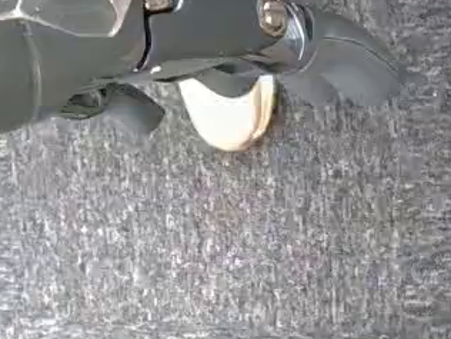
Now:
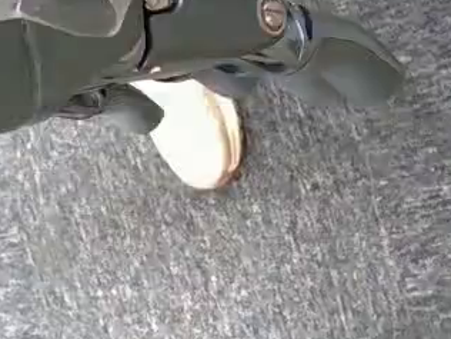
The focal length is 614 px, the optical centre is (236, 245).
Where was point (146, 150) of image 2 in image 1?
[166, 93]
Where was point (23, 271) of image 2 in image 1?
[4, 188]
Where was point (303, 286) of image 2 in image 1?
[300, 270]
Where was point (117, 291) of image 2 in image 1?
[104, 232]
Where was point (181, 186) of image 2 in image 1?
[197, 140]
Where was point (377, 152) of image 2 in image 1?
[409, 154]
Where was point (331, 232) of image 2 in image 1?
[343, 223]
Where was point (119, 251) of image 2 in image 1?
[114, 191]
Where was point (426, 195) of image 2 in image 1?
[447, 208]
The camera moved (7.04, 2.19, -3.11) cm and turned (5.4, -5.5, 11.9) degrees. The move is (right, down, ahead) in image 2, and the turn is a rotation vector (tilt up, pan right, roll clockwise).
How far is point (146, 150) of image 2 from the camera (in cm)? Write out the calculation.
Same point in image 1: (166, 93)
Lens distortion: small
With the camera's turn undone = (166, 93) rotated by (-5.4, 5.5, -11.9) degrees = (202, 165)
Shift in x = 202 - 146 = 56 px
Pixels from centre = 202 - 236 = -34 px
Depth = (focal length * move right - pixels from centre * move ahead) / shift = (614 * 7.04 - (-34) * (-3.11)) / 56 = (4322.56 - 105.74) / 56 = 4216.82 / 56 = 75.3 cm
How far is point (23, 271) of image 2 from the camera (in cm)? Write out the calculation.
Same point in image 1: (4, 188)
Lens distortion: small
With the camera's turn undone = (4, 188) rotated by (-5.4, 5.5, -11.9) degrees = (68, 288)
Shift in x = 68 - 23 = 45 px
Pixels from centre = 68 - 236 = -168 px
Depth = (focal length * move right - pixels from centre * move ahead) / shift = (614 * 7.04 - (-168) * (-3.11)) / 45 = (4322.56 - 522.48) / 45 = 3800.08 / 45 = 84.4 cm
